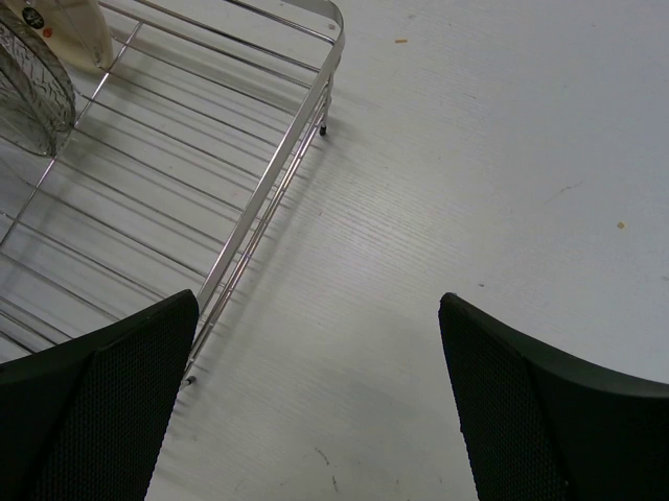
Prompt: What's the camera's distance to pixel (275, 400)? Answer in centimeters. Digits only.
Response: 32.3

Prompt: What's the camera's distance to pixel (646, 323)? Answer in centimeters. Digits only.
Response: 31.0

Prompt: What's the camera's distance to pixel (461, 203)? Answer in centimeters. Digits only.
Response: 34.0

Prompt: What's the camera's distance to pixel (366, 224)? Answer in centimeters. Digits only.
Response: 34.3

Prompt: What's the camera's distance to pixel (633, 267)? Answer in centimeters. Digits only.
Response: 31.8

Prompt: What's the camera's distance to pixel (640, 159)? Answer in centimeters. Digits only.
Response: 33.3

